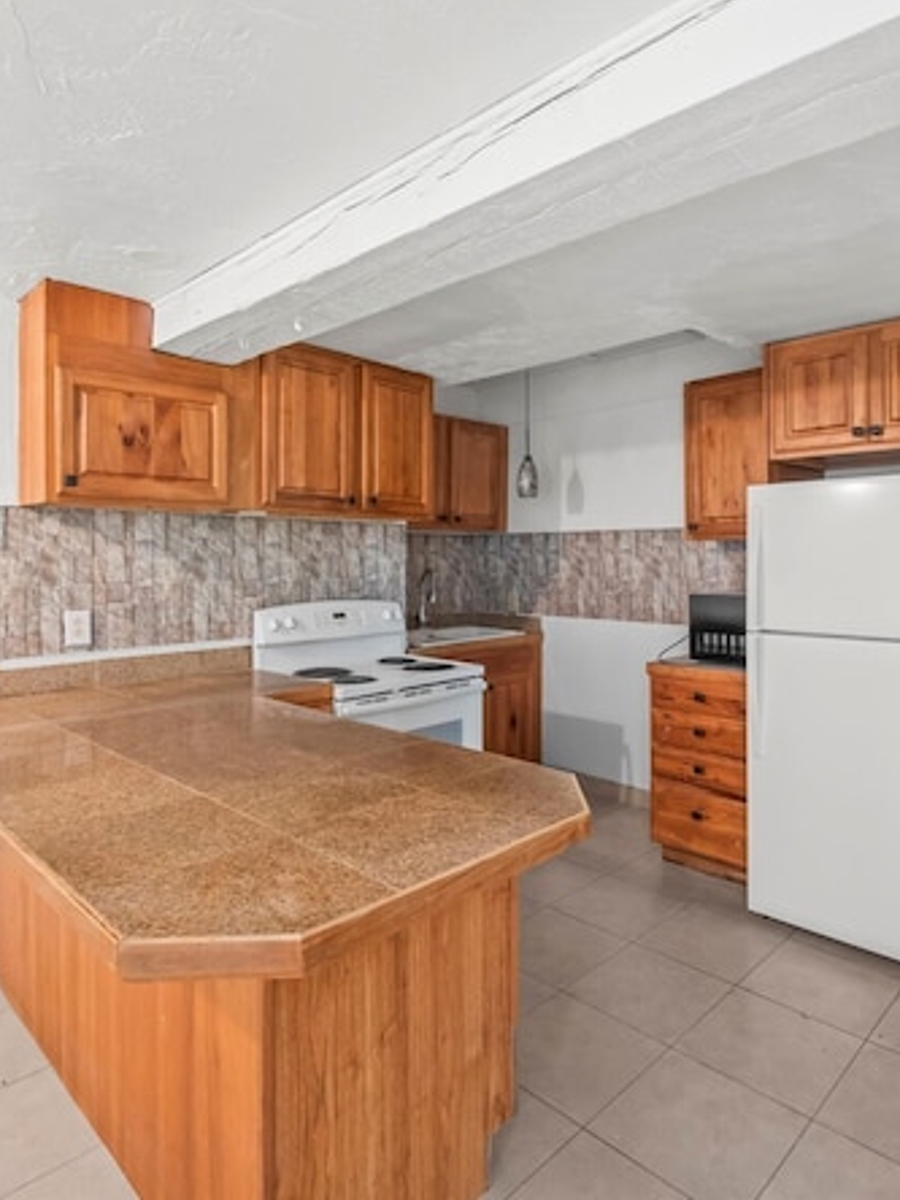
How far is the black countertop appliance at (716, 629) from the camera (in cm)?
363.9
